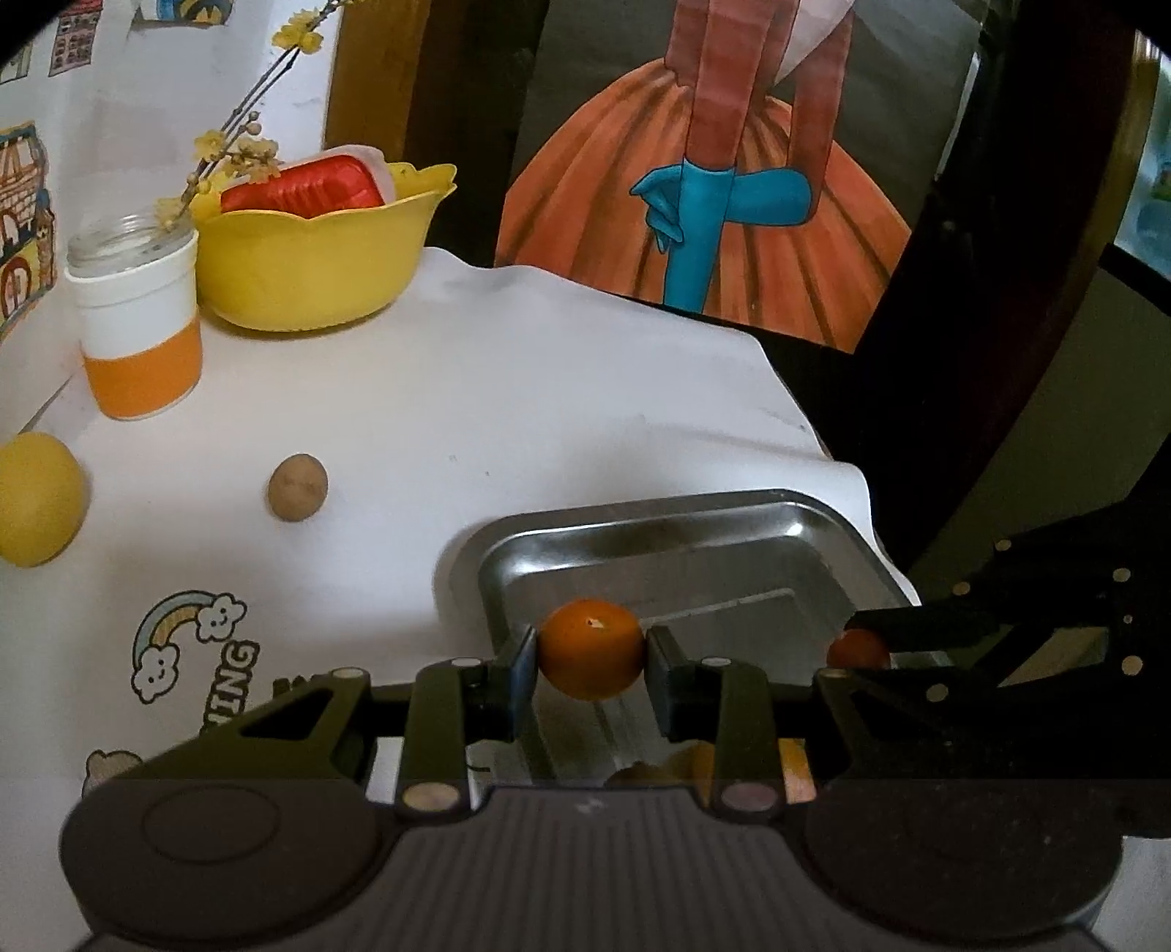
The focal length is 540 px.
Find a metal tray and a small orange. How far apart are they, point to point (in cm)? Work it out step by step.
Metal tray: pixel (762, 576), depth ≈ 25.0 cm
Small orange: pixel (591, 649), depth ≈ 15.1 cm
Gap across the image ≈ 8.2 cm
Depth gap = 25.0 - 15.1 = 9.9 cm
Total distance = sqrt(gap across the image^2 + depth gap^2) = sqrt(8.2^2 + 9.9^2) = 12.9 cm
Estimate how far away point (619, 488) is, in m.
0.28
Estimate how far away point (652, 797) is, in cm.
5.9
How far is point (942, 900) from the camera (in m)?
0.03
